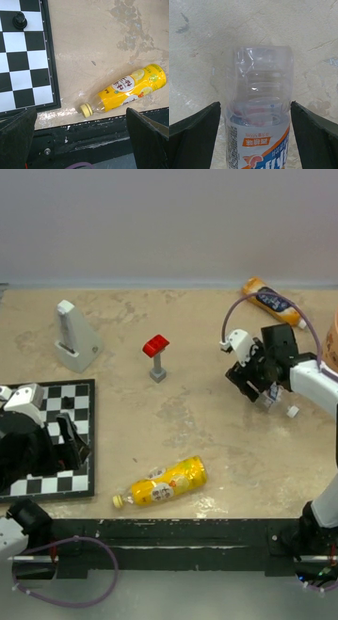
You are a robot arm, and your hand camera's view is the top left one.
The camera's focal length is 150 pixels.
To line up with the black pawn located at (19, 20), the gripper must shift left.
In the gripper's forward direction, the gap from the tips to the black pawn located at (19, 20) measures 16.2 cm.
